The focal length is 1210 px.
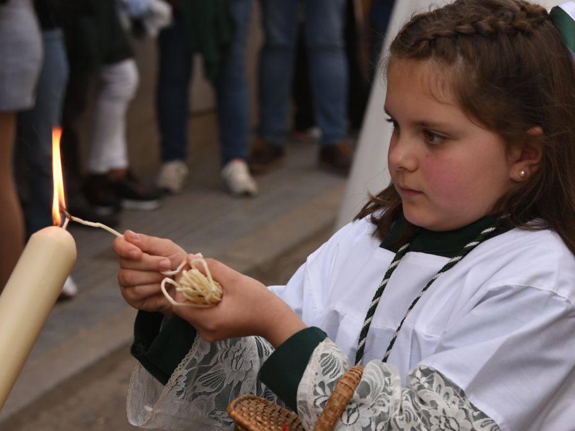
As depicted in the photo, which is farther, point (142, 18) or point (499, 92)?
point (142, 18)

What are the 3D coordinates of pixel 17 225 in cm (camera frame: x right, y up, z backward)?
(-107, -4, -481)

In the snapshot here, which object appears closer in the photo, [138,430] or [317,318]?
[317,318]

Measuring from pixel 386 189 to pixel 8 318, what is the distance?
0.91 metres

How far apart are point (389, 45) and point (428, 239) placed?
0.31 meters

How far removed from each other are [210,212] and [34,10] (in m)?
2.02

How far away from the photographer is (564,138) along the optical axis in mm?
1764

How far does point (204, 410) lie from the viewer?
72.7 inches

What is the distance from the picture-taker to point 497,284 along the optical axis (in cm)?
165

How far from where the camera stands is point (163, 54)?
6.91 metres

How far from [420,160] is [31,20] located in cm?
321

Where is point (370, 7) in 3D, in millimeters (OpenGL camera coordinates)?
(566, 1409, -8271)

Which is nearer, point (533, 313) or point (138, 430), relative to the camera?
point (533, 313)

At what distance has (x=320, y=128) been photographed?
754cm

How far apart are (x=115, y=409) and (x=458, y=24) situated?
9.93 ft

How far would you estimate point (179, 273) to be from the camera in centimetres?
154

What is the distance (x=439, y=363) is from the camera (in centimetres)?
159

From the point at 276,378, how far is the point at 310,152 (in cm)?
667

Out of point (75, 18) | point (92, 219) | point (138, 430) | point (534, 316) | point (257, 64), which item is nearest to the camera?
point (534, 316)

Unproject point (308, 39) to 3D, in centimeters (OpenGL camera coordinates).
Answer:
(13, 106, -734)

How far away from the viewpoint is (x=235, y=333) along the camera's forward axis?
1584 mm

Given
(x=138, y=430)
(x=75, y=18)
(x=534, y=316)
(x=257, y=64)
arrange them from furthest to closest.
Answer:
(x=257, y=64)
(x=75, y=18)
(x=138, y=430)
(x=534, y=316)

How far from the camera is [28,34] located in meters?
4.60
